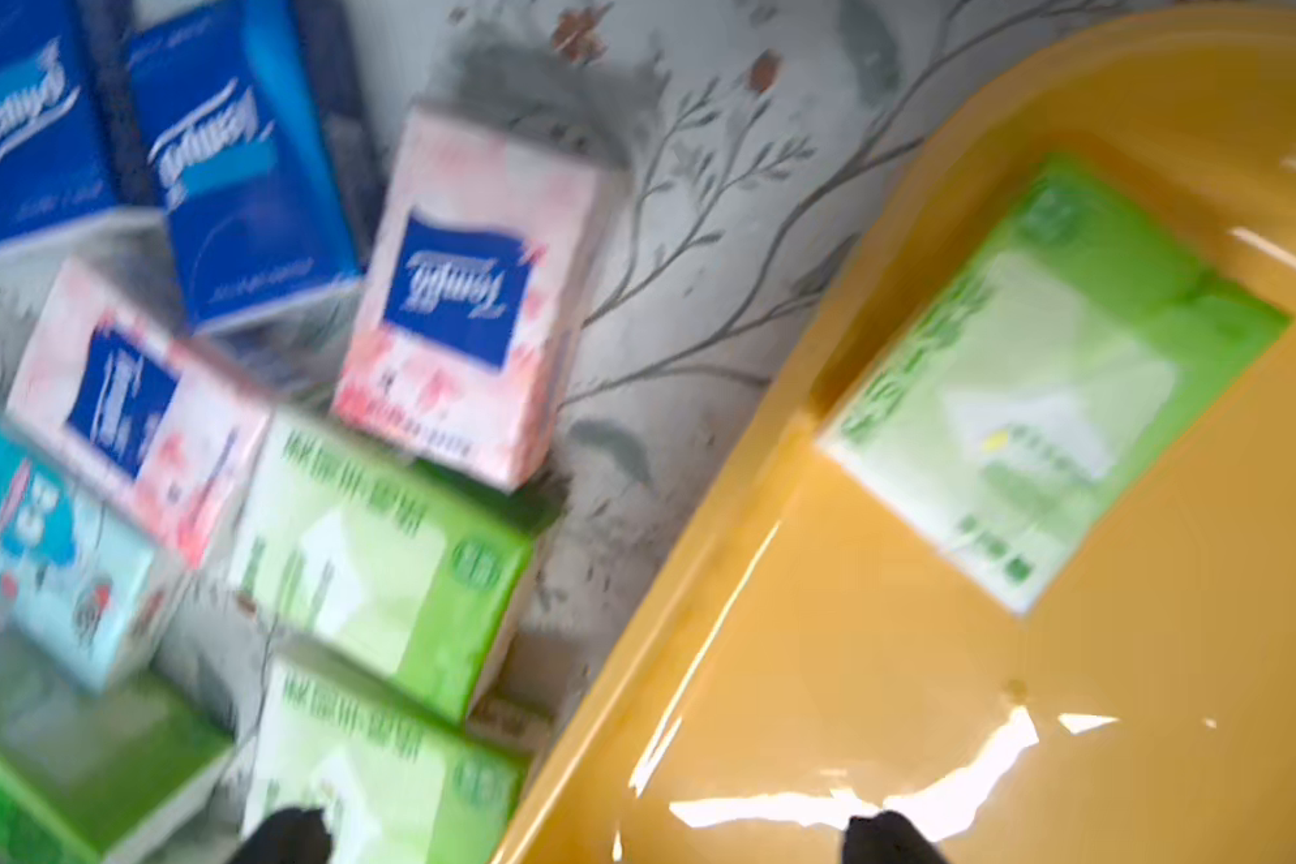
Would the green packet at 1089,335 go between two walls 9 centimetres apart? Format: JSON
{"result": true}

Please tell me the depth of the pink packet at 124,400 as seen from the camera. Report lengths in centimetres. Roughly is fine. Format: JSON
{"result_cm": 24}

